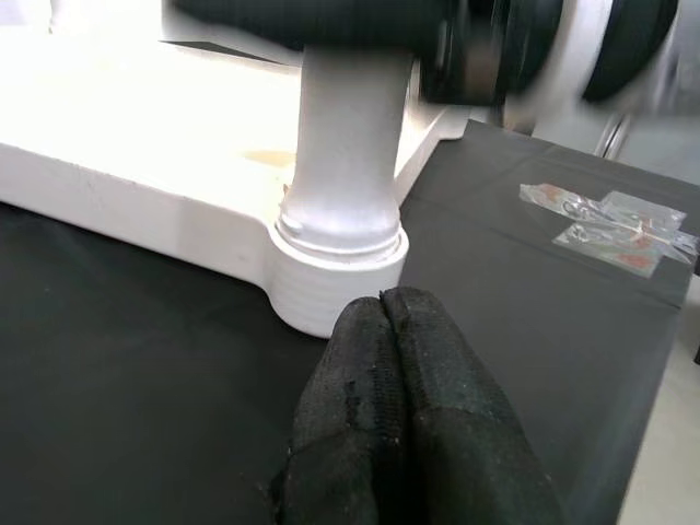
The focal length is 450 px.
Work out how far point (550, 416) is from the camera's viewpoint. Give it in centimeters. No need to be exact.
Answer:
Its depth is about 18 cm.
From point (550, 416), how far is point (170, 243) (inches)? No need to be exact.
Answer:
Around 8 in, point to point.
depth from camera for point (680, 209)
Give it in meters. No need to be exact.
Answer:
Maybe 0.41 m.
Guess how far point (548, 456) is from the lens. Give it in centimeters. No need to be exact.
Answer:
Looks like 16 cm.
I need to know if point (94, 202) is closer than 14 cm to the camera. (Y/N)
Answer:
N
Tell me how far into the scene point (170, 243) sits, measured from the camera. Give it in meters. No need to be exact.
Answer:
0.23 m from the camera.
